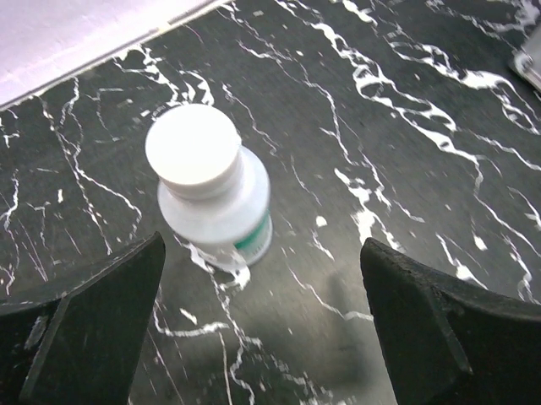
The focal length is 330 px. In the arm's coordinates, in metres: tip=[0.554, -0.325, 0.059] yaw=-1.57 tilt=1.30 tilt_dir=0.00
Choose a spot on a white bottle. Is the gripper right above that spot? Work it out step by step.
White bottle: at (215, 186)
Spot straight below the gripper: (260, 246)
Error right in the image ≈ -0.013 m
Error up in the image ≈ 0.006 m
Image right, in the arm's axes = (cos(yaw), sin(yaw)) = (cos(-1.57), sin(-1.57)) = (0.001, -1.000)
Image up, in the arm's axes = (-sin(yaw), cos(yaw)) = (1.000, 0.001)
Move = error right × image right + error up × image up = -0.013 × (0.001, -1.000) + 0.006 × (1.000, 0.001) = (0.006, 0.013) m
Target = tip + move = (0.554, -0.325) + (0.006, 0.013) = (0.560, -0.312) m
Distance to move = √(0.006² + 0.013²) = 0.014 m
Lined up (within 0.02 m)? 0.014 < 0.02, so yes
